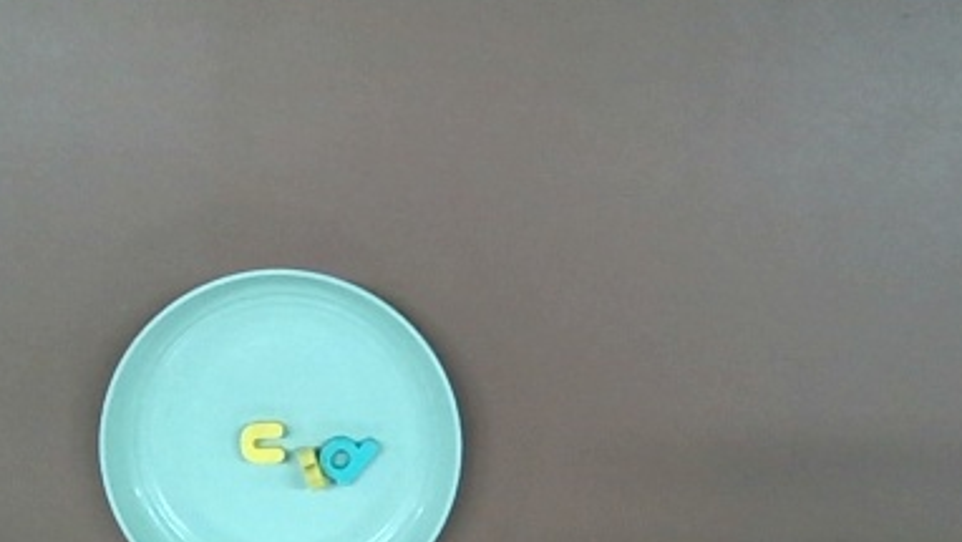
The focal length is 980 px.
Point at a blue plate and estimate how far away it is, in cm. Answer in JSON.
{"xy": [298, 349], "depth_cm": 54.6}
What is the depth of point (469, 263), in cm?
54.5
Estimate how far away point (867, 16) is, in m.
0.53
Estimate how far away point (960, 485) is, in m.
0.56
